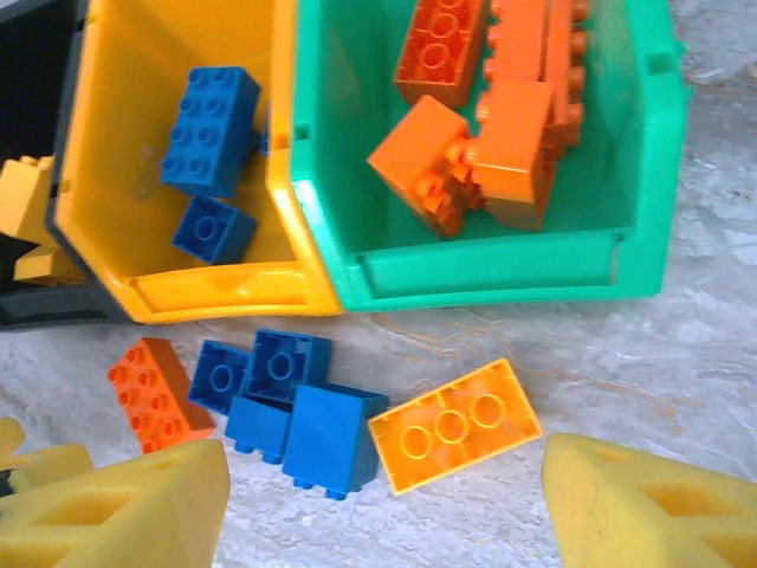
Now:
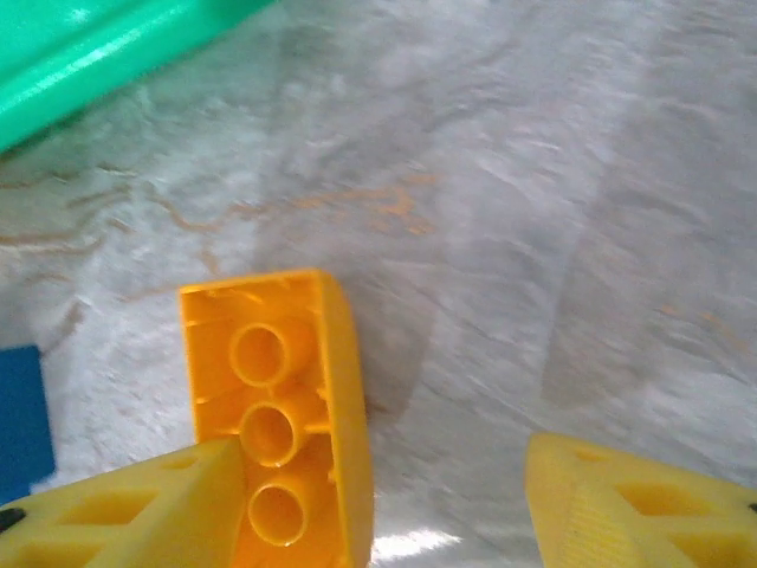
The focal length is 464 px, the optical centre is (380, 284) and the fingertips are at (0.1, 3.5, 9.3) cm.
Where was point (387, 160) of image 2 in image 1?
[667, 383]
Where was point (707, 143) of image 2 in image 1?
out of view
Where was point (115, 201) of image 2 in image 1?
[474, 335]
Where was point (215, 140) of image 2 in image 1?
[555, 326]
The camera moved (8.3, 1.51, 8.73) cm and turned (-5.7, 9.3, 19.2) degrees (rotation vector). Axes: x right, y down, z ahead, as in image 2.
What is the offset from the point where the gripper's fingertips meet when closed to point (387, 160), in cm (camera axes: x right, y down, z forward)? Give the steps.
In image 1: (667, 383)
Lens distortion: small
With the camera's turn undone = (667, 383) rotated by (5.7, -9.3, -19.2) degrees = (579, 251)
Disparity in x = 579 − 387 = 192 px
Pixels from centre = 579 − 380 = 199 px
Depth = (focal length × move right − pixels from centre × move ahead) ÷ disparity = (464 × 8.3 − 199 × 8.73) ÷ 192 = (3851.2 − 1737.27) ÷ 192 = 2113.93 ÷ 192 = 11.0 cm
Right of the camera = (x − centre x) × depth ÷ focal length = (387 − 380) × 11.0 ÷ 464 = 0.2 cm
Down from the camera = (y − centre y) × depth ÷ focal length = (160 − 284) × 11.0 ÷ 464 = -2.9 cm
From the fingertips = (right, down, depth) − fingertips = (0.2, -2.9, 11.0) − (0.1, 3.5, 9.3) = (0.1, -6.4, 1.7) cm
Between the fingers? no
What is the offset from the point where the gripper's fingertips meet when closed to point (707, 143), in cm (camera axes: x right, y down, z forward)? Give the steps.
In image 1: out of view, so can't triangulate
Depth ≈ 9.2 cm
Right of the camera ≈ 6.6 cm
Down from the camera ≈ -2.8 cm
From the fingertips = (right, down, depth) − fingertips = (6.6, -2.8, 9.2) − (0.1, 3.5, 9.3) = (6.5, -6.3, -0.1) cm
Between the fingers? no
